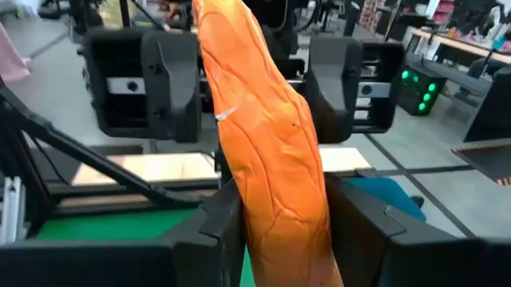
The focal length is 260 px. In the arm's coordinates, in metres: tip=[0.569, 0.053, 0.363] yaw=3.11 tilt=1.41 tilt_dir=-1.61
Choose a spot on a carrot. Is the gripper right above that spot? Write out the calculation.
Carrot: at (271, 160)
Going straight down, the gripper lands at: (279, 187)
Error right in the picture ≈ -0.007 m
Error up in the picture ≈ -0.015 m (measured parallel to the ground, though from here the point appears above the landing spot)
Picture right, in the arm's axes = (cos(yaw), sin(yaw)) = (cos(3.11), sin(3.11)) = (-1.000, 0.032)
Picture up, in the arm's axes = (-sin(yaw), cos(yaw)) = (-0.032, -1.000)
Move = error right * picture right + error up * picture up = -0.007 * (-1.000, 0.032) + (-0.015) * (-0.032, -1.000) = (0.007, 0.015) m
Target = tip + move = (0.569, 0.053) + (0.007, 0.015) = (0.576, 0.068) m
Length of the move = sqrt(0.007^2 + 0.015^2) = 0.017 m
Lined up (within 0.02 m)? 0.017 < 0.02, so yes
